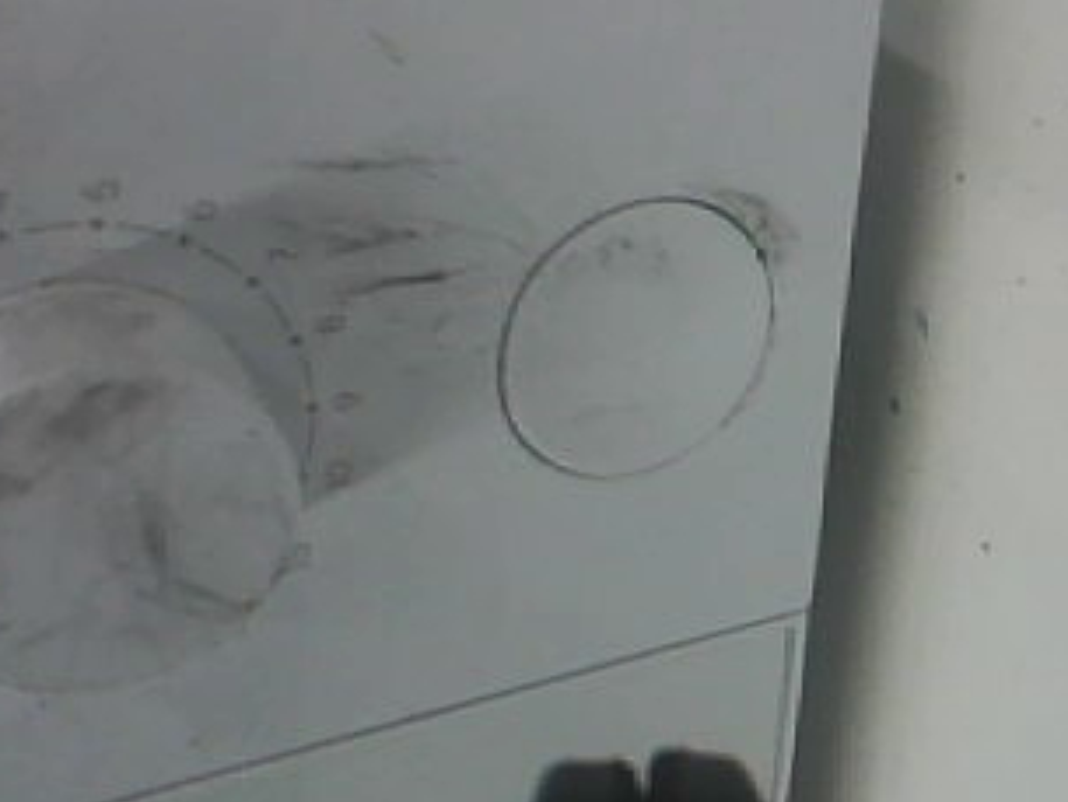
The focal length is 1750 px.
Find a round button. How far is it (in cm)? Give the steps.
Location: (635, 337)
Endpoints: (516, 428), (757, 248)
Span in the image = √((757 - 516)² + (428 - 248)²) = 301 px
Physical span ≈ 3.5 cm
Depth = focal length × physical span / span in the image = 1750 × 3.5 / 301 = 20.3 cm
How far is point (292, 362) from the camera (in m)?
0.181
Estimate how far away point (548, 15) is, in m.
0.177
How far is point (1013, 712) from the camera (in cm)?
22.9
